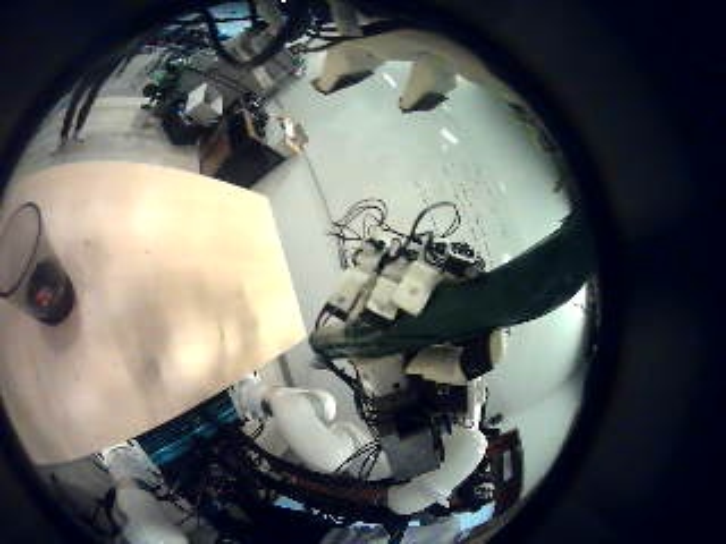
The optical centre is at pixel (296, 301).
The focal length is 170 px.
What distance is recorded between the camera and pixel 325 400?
0.382 meters

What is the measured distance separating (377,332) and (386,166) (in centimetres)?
126.7

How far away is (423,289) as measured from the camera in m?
0.077

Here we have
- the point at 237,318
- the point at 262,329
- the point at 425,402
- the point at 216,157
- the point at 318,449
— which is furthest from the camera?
the point at 216,157

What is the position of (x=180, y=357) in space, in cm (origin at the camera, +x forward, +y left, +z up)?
(36.9, 29.4, -14.1)

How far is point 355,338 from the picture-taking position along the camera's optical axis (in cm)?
12.1

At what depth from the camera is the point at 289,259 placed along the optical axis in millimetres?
1330

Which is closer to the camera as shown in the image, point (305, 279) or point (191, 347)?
point (191, 347)

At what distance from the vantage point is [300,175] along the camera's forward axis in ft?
3.813

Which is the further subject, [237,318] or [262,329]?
[262,329]

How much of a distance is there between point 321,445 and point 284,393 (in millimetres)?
186

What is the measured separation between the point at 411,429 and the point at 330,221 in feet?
4.034

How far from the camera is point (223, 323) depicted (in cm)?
49.6

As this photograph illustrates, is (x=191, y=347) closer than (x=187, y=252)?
Yes

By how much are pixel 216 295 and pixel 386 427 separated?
1.701 ft

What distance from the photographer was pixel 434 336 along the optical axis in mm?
75

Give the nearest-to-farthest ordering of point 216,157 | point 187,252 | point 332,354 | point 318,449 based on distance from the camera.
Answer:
1. point 332,354
2. point 318,449
3. point 187,252
4. point 216,157

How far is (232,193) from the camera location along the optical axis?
62.2 cm

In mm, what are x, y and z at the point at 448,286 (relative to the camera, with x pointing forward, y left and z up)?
(70, -80, 8)

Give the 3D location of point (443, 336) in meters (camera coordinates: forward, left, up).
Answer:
(0.072, -0.079, -0.019)

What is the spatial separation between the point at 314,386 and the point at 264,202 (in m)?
1.436

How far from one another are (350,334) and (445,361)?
68 millimetres

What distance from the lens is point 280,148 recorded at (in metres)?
1.059
